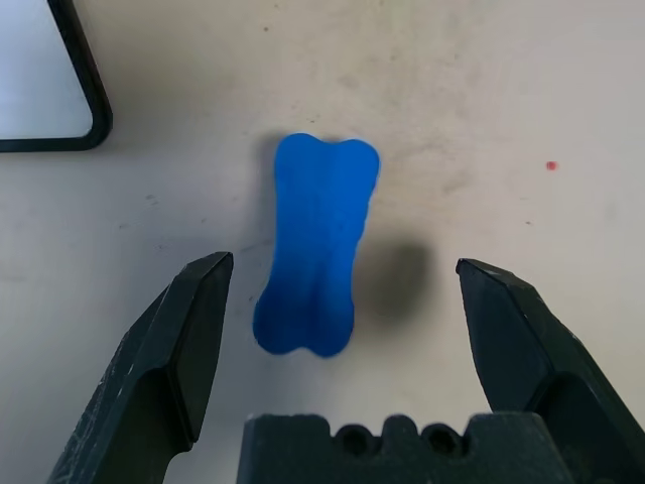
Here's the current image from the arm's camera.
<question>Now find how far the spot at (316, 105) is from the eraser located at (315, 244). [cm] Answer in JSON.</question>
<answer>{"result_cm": 5.1}</answer>
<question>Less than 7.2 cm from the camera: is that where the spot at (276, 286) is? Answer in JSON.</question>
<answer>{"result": false}</answer>
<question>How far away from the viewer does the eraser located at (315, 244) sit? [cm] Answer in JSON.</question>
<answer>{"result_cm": 13.3}</answer>
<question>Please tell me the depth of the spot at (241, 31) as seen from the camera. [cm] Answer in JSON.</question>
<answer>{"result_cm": 13.9}</answer>
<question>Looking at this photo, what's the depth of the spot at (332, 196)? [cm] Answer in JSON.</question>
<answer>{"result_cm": 13.3}</answer>
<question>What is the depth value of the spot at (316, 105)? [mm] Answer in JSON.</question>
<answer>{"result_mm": 143}</answer>
